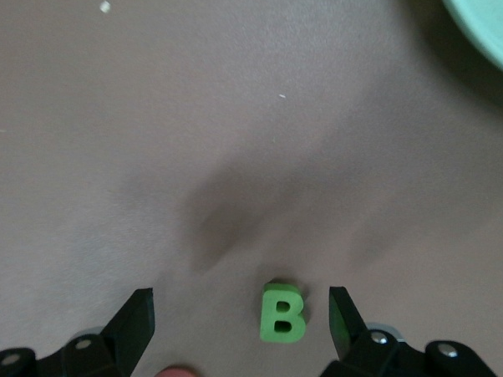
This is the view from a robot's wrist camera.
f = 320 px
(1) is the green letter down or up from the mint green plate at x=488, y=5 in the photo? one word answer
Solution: Down
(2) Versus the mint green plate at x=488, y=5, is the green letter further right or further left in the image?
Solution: Left
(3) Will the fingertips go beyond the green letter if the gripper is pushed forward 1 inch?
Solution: Yes
